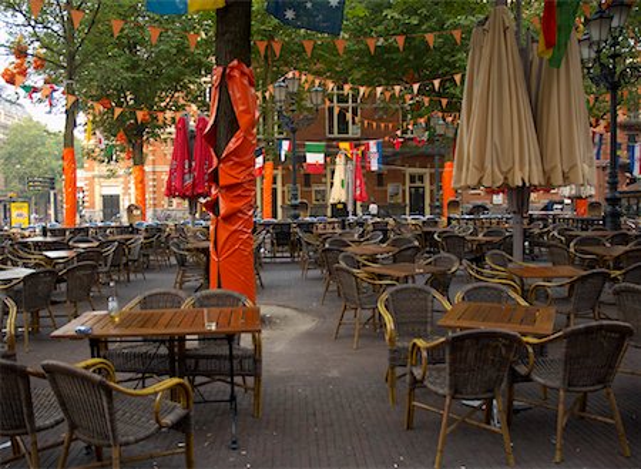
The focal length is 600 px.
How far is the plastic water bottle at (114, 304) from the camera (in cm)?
435.9
